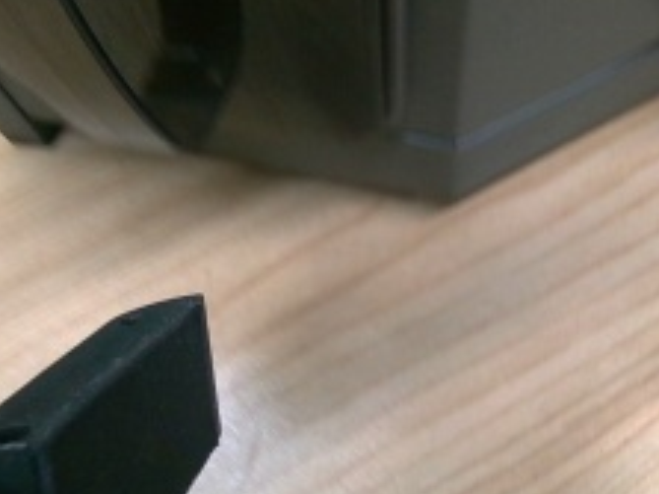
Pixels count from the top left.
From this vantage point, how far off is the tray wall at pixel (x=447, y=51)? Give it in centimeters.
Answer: 11.5 cm
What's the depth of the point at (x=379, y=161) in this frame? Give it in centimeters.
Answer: 15.0 cm
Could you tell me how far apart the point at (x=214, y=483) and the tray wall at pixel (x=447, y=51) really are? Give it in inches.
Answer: 3.8 in
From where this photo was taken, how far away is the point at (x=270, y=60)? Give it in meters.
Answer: 0.125 m
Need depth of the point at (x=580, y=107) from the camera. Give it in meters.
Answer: 0.154 m
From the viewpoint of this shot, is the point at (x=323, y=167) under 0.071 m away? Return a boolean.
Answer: false
